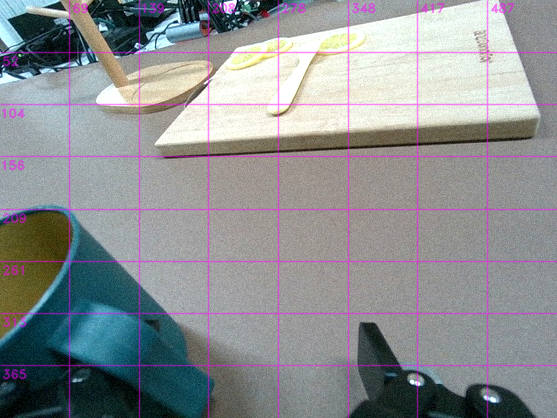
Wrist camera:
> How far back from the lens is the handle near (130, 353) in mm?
110mm
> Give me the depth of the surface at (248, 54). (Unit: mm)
444mm
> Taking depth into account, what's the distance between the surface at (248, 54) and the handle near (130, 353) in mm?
420mm
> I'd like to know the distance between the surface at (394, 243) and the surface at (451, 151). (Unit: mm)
95mm
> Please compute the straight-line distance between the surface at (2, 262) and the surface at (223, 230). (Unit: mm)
131mm
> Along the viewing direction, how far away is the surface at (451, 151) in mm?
243mm
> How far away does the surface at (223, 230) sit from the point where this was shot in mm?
251mm
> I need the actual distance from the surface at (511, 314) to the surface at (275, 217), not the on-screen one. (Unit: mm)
150mm
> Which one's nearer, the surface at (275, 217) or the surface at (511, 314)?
the surface at (511, 314)
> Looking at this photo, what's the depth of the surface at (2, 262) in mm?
147mm
